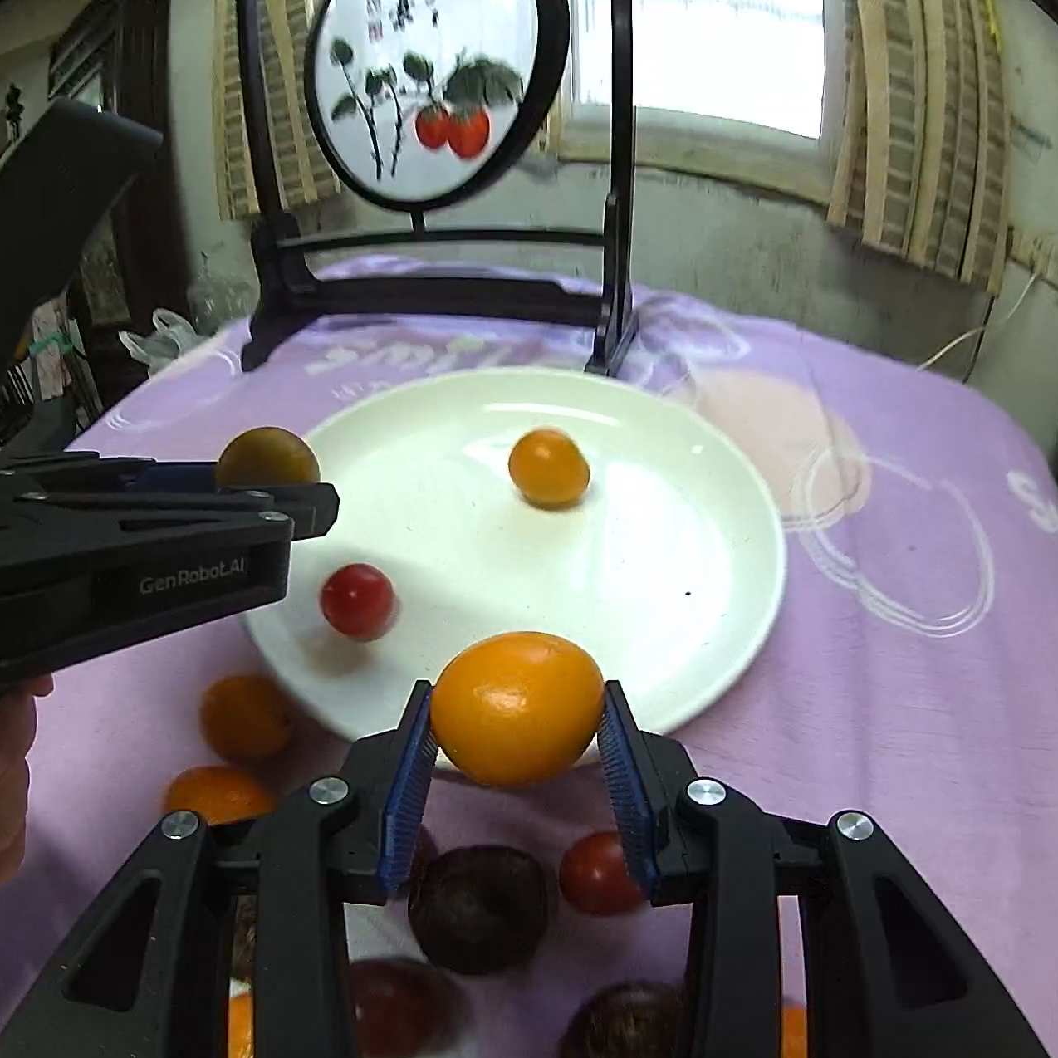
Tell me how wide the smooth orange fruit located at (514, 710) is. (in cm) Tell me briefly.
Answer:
Roughly 3.6 cm.
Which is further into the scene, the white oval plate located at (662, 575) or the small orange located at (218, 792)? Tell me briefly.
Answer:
Probably the white oval plate.
